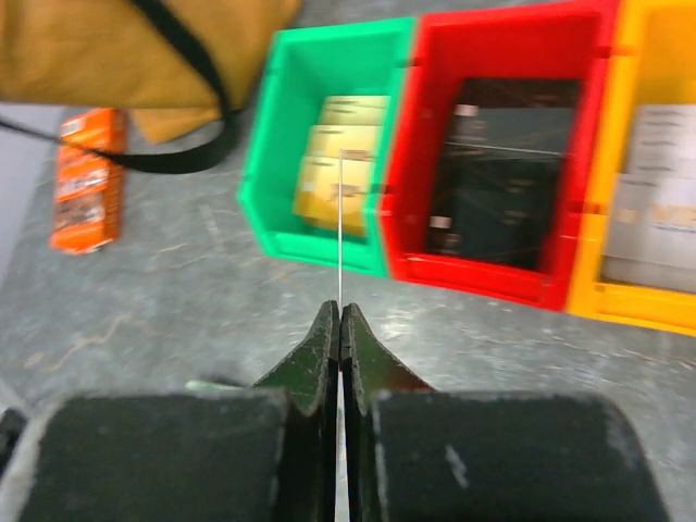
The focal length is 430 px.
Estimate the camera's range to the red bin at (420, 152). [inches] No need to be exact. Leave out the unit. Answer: 12
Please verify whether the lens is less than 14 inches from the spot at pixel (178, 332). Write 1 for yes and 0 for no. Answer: 0
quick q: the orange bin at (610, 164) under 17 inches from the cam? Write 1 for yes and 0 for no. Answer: 1
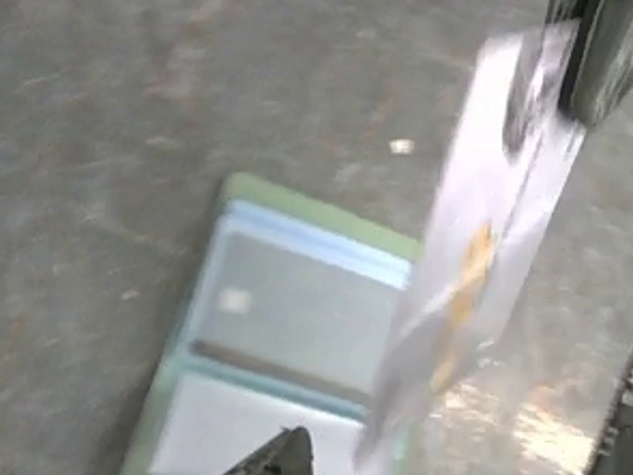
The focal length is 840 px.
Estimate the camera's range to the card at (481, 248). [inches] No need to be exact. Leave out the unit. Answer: 6
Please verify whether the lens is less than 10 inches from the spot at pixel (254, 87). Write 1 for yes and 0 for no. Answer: 0
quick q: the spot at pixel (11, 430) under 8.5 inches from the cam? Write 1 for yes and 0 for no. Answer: 0
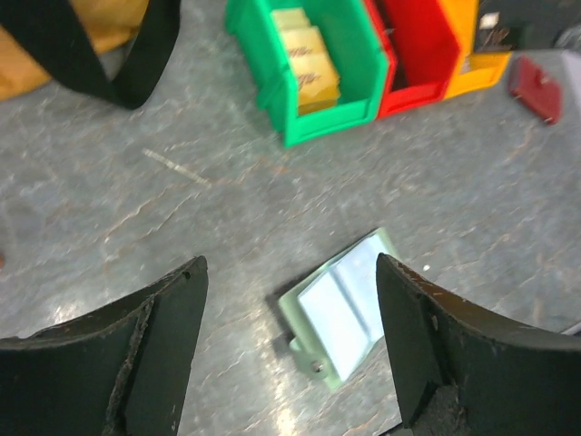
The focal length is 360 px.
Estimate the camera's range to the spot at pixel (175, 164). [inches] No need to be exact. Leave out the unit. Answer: 13
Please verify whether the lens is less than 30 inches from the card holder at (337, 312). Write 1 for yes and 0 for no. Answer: 1
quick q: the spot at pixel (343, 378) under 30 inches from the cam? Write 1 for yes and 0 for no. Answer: 1
